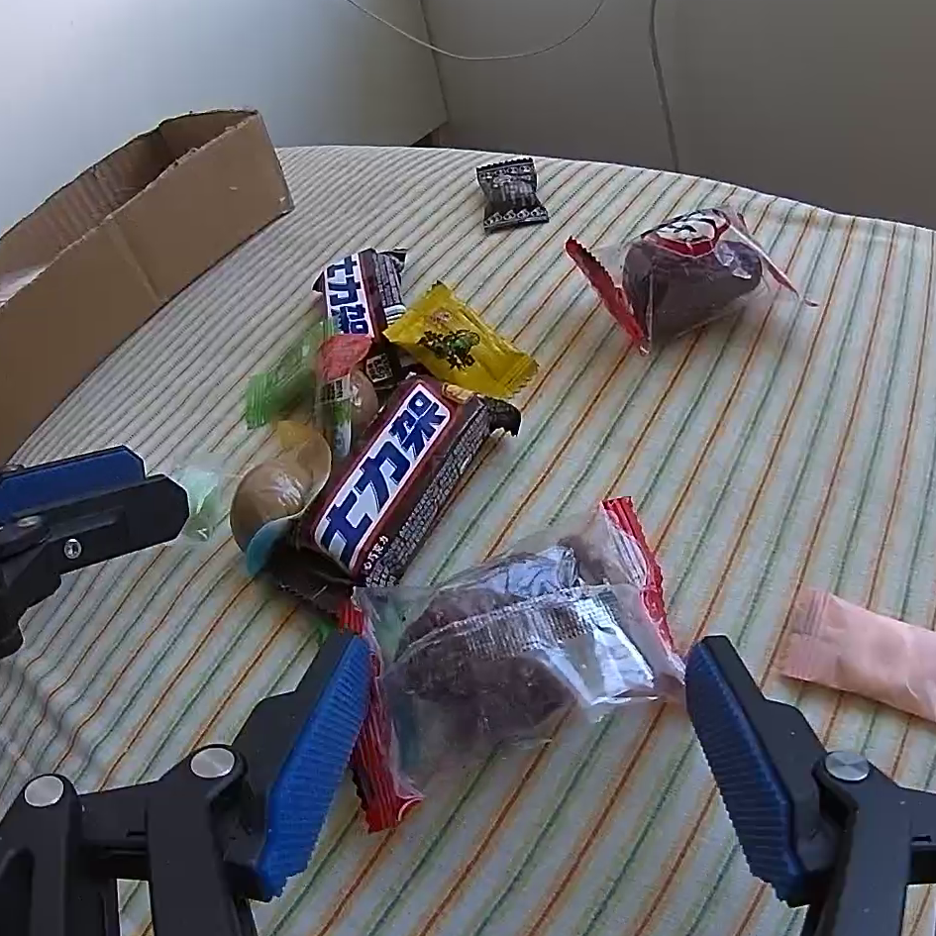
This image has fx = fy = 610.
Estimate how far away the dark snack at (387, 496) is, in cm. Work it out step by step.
Physical size ≈ 7.1 cm
Edge pixels: (305, 599), (470, 393)
Size in the image = √((470 − 305)² + (599 − 393)²) = 264 px
Distance = focal length × physical size / size in the image = 610 × 7.1 / 264 = 16.4 cm
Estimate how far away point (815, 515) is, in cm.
15.0
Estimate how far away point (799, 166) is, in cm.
50.6
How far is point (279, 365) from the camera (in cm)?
20.7
